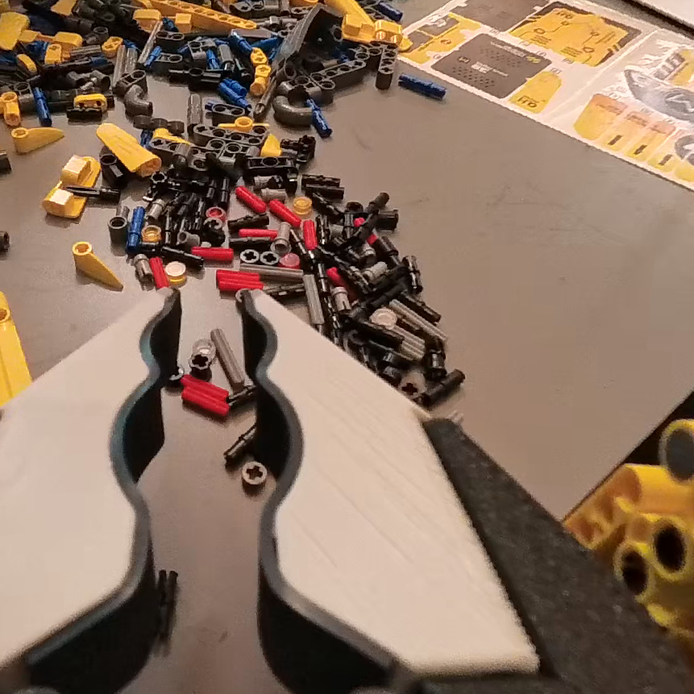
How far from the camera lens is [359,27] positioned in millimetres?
340

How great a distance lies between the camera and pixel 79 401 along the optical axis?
0.093m

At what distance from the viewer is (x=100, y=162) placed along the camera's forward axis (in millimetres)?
265

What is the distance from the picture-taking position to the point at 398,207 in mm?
277

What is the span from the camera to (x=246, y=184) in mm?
271

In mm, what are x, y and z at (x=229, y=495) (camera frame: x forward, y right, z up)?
(185, -35, -43)

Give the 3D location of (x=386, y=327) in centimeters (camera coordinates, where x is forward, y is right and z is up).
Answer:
(22.5, 1.1, 0.7)

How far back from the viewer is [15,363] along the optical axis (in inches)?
7.50

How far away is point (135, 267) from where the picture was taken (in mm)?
234

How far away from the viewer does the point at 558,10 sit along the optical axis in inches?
15.93

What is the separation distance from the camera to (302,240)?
25.0cm

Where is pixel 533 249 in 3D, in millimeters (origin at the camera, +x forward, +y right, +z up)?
(272, 68, 38)
